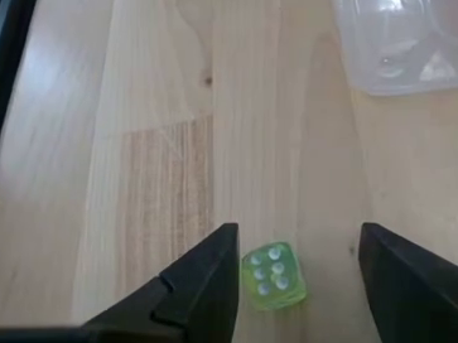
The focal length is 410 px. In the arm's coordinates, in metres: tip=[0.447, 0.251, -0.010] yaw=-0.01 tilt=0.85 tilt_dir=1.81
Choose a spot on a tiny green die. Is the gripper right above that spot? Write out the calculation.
Tiny green die: pixel (270, 264)
Where the gripper would land: (312, 249)
Offset right in the image ≈ -0.011 m
Offset up in the image ≈ -0.005 m
Image right, in the arm's axes = (cos(yaw), sin(yaw)) = (cos(-0.01), sin(-0.01)) = (1.000, -0.010)
Image up, in the arm's axes = (-sin(yaw), cos(yaw)) = (0.010, 1.000)
Move = offset right × image right + offset up × image up = -0.011 × (1.000, -0.010) + (-0.005) × (0.010, 1.000) = (-0.011, -0.005) m
Goal = tip + move = (0.447, 0.251) + (-0.011, -0.005) = (0.436, 0.246) m
Length of the move = √((-0.011)² + (-0.005)²) = 0.012 m
Lined up (within 0.02 m)? 0.012 < 0.02, so yes
